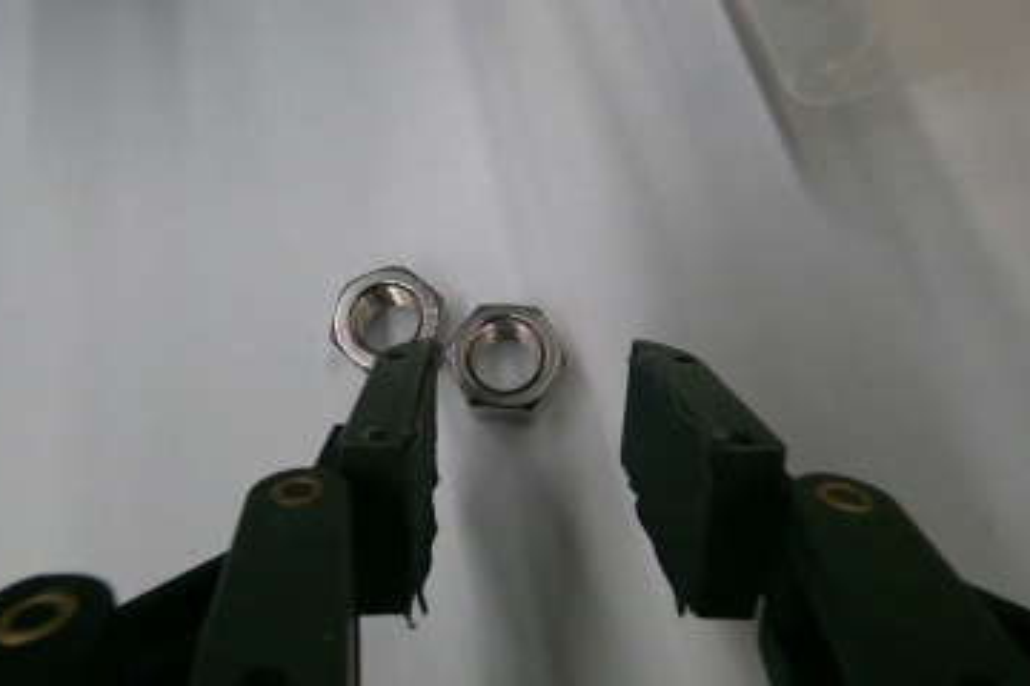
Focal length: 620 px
Q: is the nut at pixel (499, 321) over 0.04 m wide
A: no
